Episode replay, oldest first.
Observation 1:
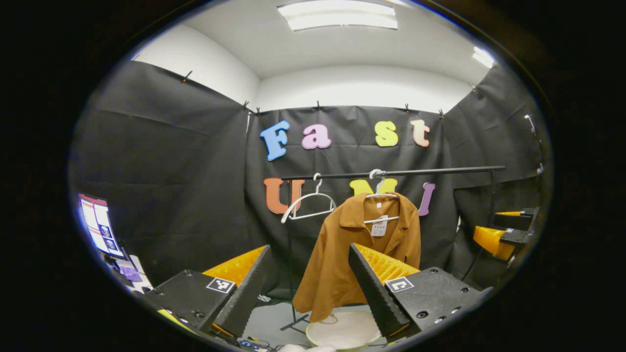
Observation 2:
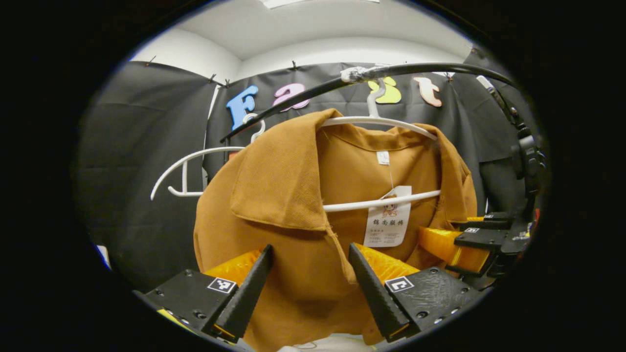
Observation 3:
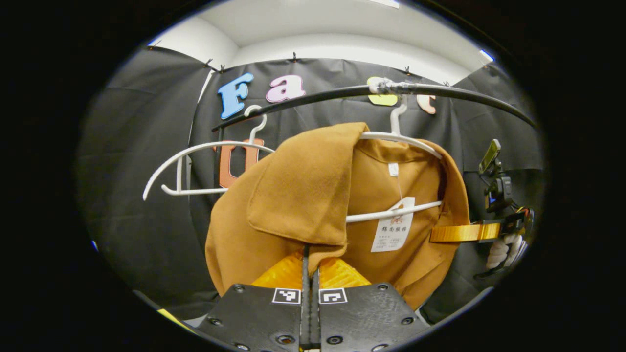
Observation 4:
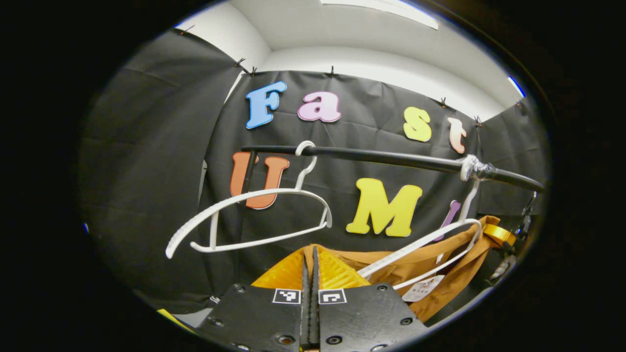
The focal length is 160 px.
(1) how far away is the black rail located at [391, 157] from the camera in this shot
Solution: I'd say 16.2 centimeters.
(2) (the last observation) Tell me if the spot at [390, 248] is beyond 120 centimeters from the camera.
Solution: No
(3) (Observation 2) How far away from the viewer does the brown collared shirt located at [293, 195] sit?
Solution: Looks like 10.1 centimeters.
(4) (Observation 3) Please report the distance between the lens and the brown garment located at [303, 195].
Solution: Roughly 10.3 centimeters from the viewpoint.
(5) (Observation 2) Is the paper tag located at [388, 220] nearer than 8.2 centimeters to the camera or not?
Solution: No
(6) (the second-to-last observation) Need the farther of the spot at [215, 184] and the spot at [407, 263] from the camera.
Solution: The spot at [215, 184] is the more distant one.
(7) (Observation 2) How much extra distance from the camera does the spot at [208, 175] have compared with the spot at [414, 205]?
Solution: Depth difference is 60.8 centimeters.
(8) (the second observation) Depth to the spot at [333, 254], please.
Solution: Somewhere near 11.4 centimeters.
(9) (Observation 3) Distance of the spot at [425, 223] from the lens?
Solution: It's roughly 15.9 centimeters from the lens.
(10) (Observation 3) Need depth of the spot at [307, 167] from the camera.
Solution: The camera is 10.5 centimeters from the spot at [307, 167].
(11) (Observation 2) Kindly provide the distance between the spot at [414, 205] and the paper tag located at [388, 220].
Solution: Roughly 3.4 centimeters in a straight line.
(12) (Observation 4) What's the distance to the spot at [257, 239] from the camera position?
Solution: 64.0 centimeters.
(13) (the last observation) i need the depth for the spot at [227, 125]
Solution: About 68.9 centimeters from the camera.
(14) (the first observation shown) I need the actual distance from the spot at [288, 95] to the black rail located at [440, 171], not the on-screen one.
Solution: roughly 179.8 centimeters
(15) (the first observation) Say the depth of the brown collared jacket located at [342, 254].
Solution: 40.5 centimeters or so.
